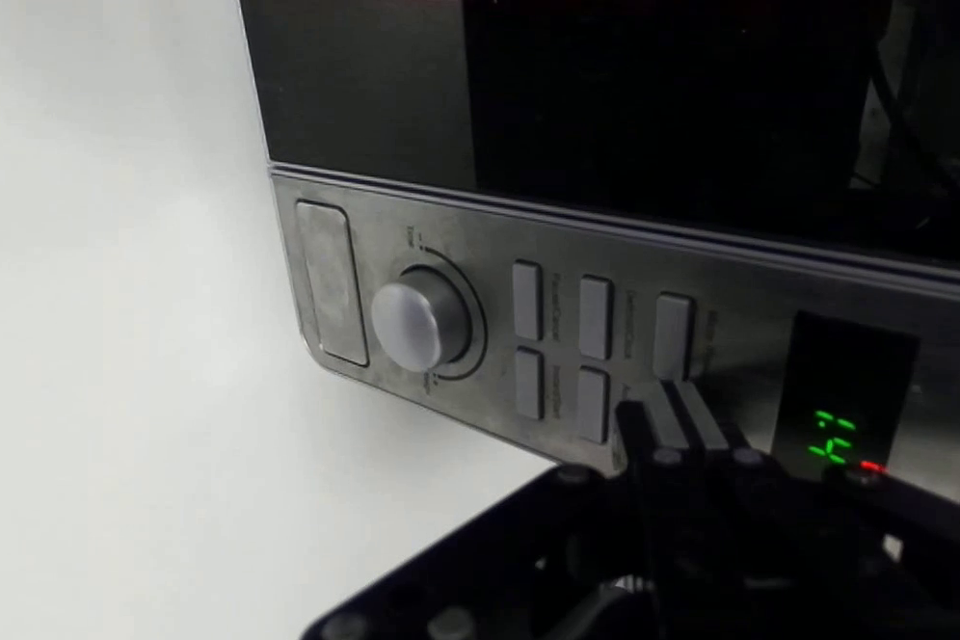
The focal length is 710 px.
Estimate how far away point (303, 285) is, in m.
0.254
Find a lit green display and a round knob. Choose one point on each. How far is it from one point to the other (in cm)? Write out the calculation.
Lit green display: pixel (843, 423), depth ≈ 14.6 cm
Round knob: pixel (421, 318), depth ≈ 20.3 cm
Gap in the image plane ≈ 10.1 cm
Depth gap = 20.3 - 14.6 = 5.7 cm
Total distance = √(gap in the image plane² + depth gap²) = √(10.1² + 5.7²) = 11.6 cm
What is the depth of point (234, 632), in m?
0.283
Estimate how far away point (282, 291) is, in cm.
26.3
